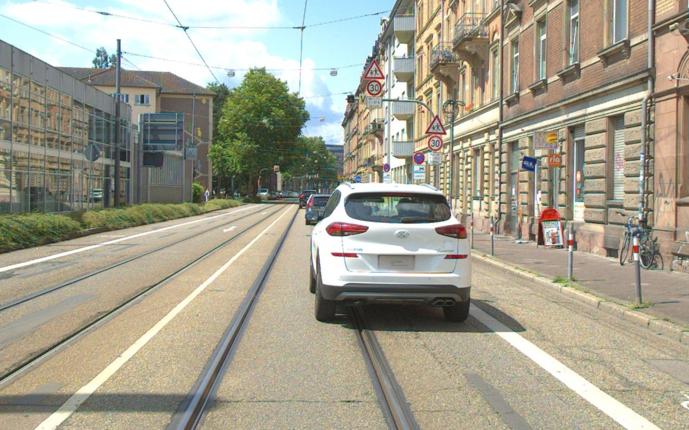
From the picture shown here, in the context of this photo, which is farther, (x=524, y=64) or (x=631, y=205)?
(x=524, y=64)

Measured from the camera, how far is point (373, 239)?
8376 millimetres

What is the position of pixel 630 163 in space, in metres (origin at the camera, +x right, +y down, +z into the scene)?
(6.54, -1.12, 17.73)

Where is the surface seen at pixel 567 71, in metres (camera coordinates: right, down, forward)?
(6.25, -3.84, 21.64)

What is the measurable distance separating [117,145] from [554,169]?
33685mm

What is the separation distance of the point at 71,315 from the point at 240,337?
2375 mm

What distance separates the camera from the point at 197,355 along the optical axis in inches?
289

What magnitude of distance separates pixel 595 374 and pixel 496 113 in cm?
2421

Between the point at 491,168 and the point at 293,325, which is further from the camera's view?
the point at 491,168

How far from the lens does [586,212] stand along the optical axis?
2059cm

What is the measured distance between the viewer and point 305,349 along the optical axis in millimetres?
7804

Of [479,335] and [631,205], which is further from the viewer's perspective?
[631,205]

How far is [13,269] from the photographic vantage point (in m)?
15.3

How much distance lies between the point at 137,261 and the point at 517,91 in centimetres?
1536

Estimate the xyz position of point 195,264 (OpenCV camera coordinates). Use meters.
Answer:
(-3.19, 1.01, 16.61)

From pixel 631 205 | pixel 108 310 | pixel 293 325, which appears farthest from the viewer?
pixel 631 205

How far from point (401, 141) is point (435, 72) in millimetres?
21358

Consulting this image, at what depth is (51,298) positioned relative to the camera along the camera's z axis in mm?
10996

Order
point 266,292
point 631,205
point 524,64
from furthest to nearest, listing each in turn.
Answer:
point 524,64 > point 631,205 > point 266,292

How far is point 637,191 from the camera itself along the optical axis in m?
17.4

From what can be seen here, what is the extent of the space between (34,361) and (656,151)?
44.9ft

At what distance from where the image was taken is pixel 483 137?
3268 cm

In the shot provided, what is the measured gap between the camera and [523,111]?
26.7m
